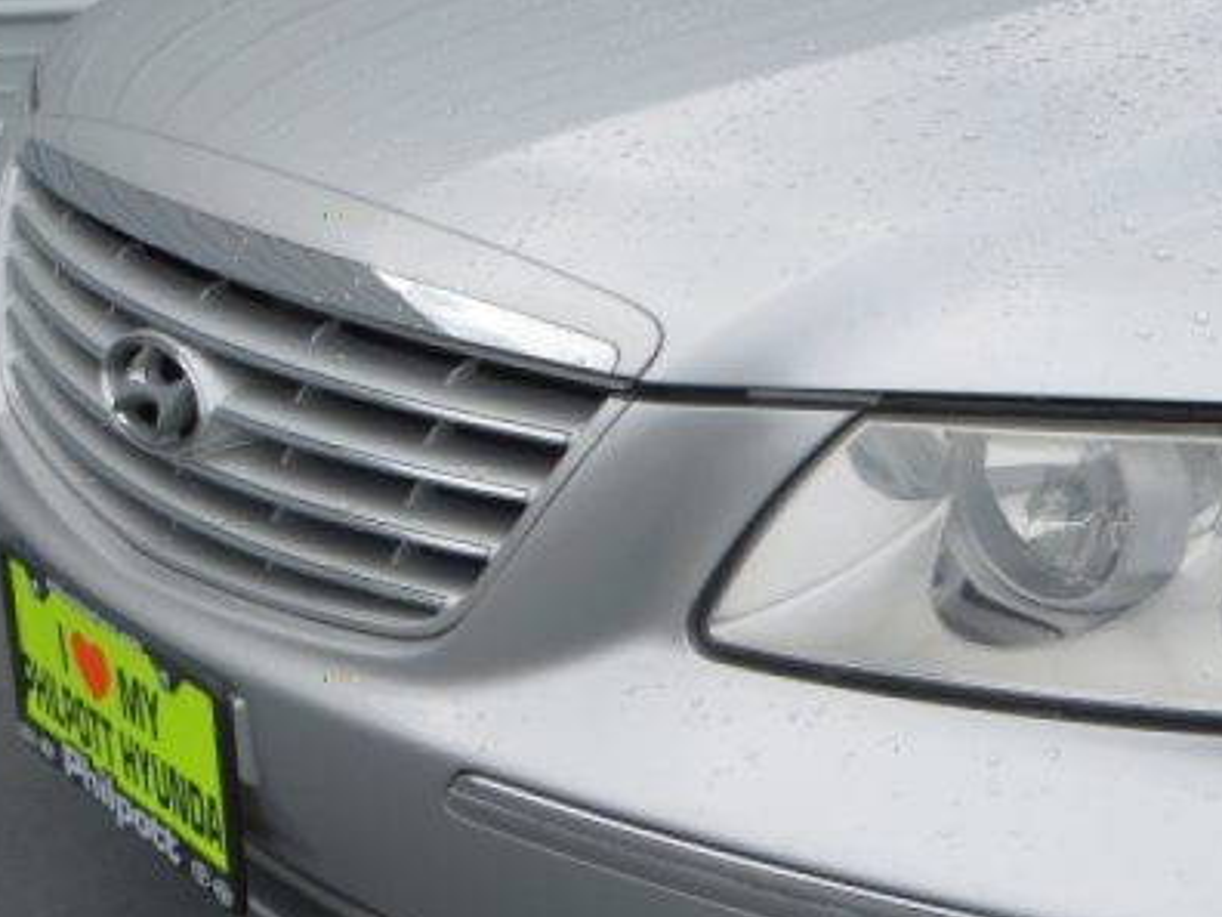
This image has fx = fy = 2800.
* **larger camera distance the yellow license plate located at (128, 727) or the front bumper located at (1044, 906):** the yellow license plate
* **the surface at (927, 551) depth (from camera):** 1.43m
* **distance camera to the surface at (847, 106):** 1.58m
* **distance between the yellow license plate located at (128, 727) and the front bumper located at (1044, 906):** 0.64m
